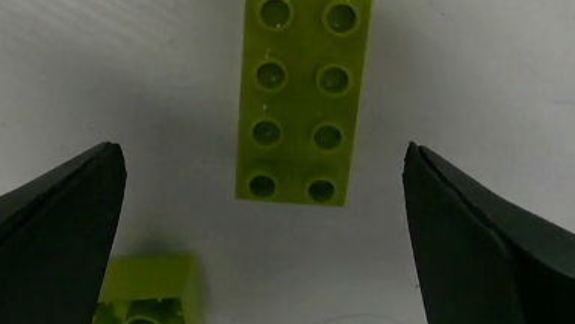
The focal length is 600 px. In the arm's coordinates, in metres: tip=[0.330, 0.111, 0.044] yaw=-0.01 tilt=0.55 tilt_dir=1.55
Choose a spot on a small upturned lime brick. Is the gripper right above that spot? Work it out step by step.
Small upturned lime brick: pixel (149, 315)
Where the gripper would land: (264, 144)
Gap right in the picture ≈ -0.035 m
Gap up in the picture ≈ -0.057 m
Picture right, in the arm's axes = (cos(yaw), sin(yaw)) = (cos(-0.01), sin(-0.01)) = (1.000, -0.010)
Picture up, in the arm's axes = (-sin(yaw), cos(yaw)) = (0.010, 1.000)
Move = gap right × picture right + gap up × picture up = -0.035 × (1.000, -0.010) + (-0.057) × (0.010, 1.000) = (-0.036, -0.057) m
New position = tip + move = (0.330, 0.111) + (-0.036, -0.057) = (0.294, 0.054) m
Length of the move = √((-0.036)² + (-0.057)²) = 0.067 m
Lined up (within 0.02 m)? 0.067 ≥ 0.02, so no
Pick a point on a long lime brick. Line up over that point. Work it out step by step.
Long lime brick: pixel (303, 84)
Where the gripper would land: (264, 144)
Gap right in the picture ≈ 0.010 m
Gap up in the picture ≈ 0.017 m
Picture right, in the arm's axes = (cos(yaw), sin(yaw)) = (cos(-0.01), sin(-0.01)) = (1.000, -0.010)
Picture up, in the arm's axes = (-sin(yaw), cos(yaw)) = (0.010, 1.000)
Move = gap right × picture right + gap up × picture up = 0.010 × (1.000, -0.010) + 0.017 × (0.010, 1.000) = (0.010, 0.017) m
New position = tip + move = (0.330, 0.111) + (0.010, 0.017) = (0.340, 0.128) m
Length of the move = √(0.010² + 0.017²) = 0.01972 m
Lined up before the move (within 0.02 m)? 0.01972 < 0.02, so yes
